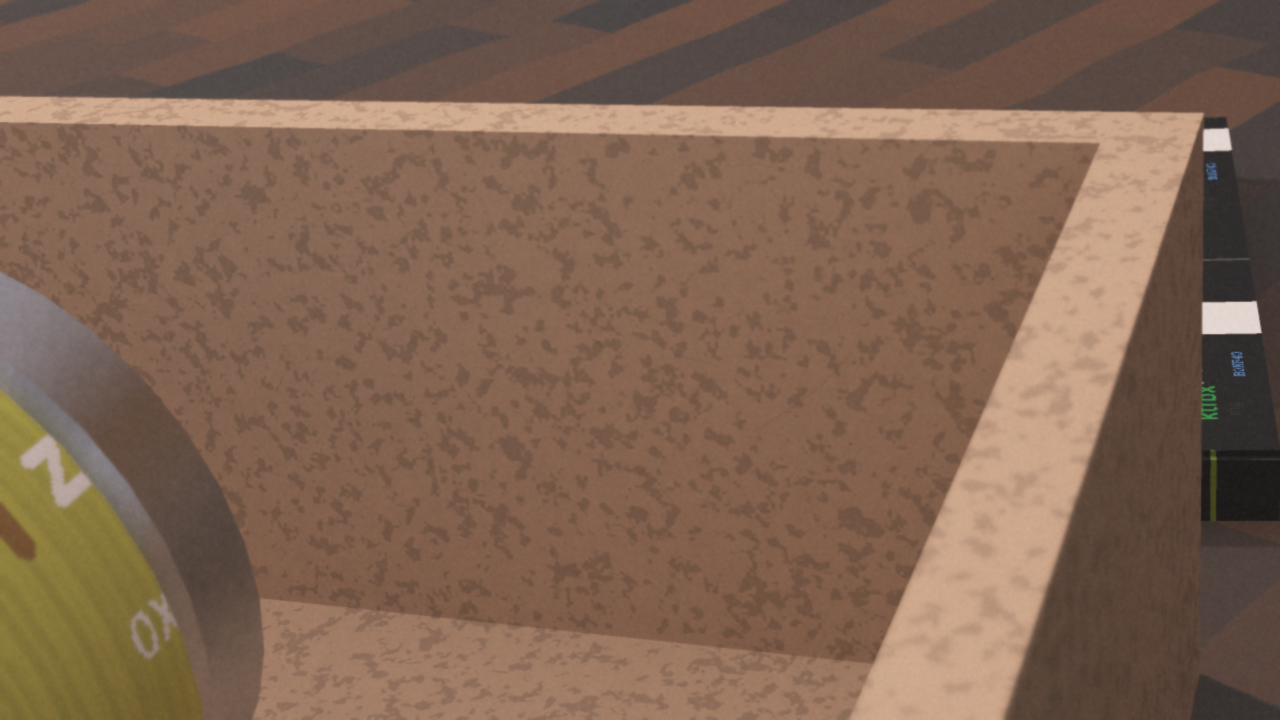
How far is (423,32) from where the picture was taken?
1.857 ft

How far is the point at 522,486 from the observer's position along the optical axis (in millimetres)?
280

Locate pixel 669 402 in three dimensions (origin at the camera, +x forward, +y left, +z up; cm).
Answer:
(26.6, -0.4, -0.5)

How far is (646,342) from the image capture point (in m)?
0.264

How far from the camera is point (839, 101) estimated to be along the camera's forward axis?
18.91 inches

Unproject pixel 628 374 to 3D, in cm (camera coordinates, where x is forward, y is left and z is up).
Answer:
(26.7, 0.1, -0.2)

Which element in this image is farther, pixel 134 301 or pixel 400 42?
pixel 400 42

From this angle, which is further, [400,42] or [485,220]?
[400,42]

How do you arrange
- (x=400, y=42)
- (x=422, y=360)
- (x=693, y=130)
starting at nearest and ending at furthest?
(x=693, y=130)
(x=422, y=360)
(x=400, y=42)

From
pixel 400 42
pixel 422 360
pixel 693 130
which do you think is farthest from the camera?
pixel 400 42

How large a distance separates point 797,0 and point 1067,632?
1.338 feet

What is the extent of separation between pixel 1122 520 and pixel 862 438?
7.0 cm

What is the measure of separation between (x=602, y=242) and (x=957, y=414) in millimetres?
48

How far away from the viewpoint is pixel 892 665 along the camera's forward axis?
0.483ft

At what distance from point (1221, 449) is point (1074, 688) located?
5.41 inches

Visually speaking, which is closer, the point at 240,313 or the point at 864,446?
the point at 864,446

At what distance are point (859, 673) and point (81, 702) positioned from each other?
11.3cm

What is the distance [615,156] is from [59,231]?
83 mm

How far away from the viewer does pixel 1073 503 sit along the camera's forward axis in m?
0.164

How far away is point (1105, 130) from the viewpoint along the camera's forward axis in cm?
23.6

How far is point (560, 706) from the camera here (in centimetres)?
27.3

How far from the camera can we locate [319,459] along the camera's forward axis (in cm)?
29.0

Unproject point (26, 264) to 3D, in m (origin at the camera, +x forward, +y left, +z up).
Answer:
(0.292, 0.084, 0.013)
